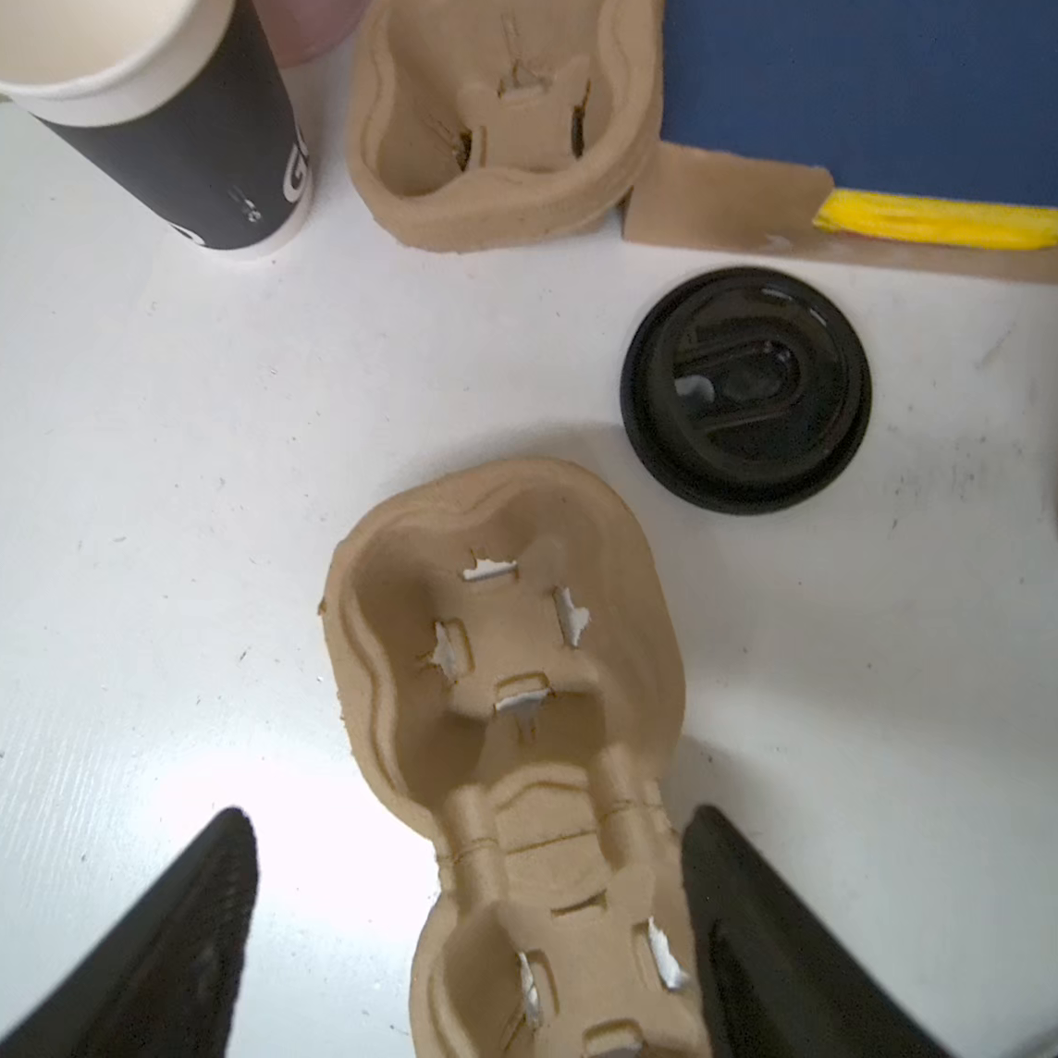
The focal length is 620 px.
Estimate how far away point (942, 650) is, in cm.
21.8
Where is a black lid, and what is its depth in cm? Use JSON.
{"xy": [747, 389], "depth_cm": 22.3}
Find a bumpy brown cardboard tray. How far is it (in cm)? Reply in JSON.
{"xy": [507, 662], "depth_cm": 23.4}
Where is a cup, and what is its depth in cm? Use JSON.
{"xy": [118, 38], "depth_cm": 16.5}
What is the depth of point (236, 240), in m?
0.25
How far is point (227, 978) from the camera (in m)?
0.08
